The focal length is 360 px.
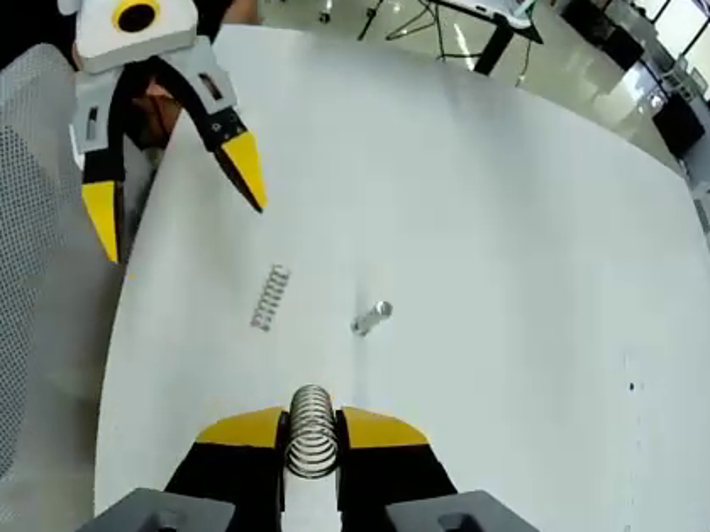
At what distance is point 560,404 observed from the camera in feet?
1.029

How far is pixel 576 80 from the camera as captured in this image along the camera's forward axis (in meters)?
2.469

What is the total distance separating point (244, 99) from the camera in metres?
0.358

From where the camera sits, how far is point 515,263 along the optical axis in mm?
363

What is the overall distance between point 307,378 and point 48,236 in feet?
0.763

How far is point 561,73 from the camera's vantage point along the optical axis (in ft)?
7.895

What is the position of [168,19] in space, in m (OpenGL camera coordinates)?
(-0.100, 0.143, -0.149)

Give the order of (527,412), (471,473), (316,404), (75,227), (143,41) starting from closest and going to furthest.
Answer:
1. (316,404)
2. (143,41)
3. (75,227)
4. (471,473)
5. (527,412)

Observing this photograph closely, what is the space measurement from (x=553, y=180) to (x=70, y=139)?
21.87 inches

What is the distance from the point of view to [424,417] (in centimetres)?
27.4

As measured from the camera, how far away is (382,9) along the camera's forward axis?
6.717 feet

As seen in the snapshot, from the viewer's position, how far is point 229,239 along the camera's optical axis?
289 mm

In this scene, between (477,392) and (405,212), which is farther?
(405,212)

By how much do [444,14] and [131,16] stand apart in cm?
294.4

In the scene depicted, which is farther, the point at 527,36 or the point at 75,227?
the point at 527,36

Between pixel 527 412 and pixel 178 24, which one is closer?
pixel 178 24

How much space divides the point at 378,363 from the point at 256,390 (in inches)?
3.87

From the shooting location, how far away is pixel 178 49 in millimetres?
182

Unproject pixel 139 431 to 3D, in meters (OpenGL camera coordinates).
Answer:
(-0.154, -0.126, -0.211)

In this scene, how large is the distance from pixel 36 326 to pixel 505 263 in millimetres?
435

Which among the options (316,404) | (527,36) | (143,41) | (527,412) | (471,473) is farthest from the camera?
(527,36)

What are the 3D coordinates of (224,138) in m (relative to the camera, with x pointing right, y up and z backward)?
(-0.076, 0.077, -0.194)

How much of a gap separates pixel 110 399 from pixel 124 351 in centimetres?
4.0
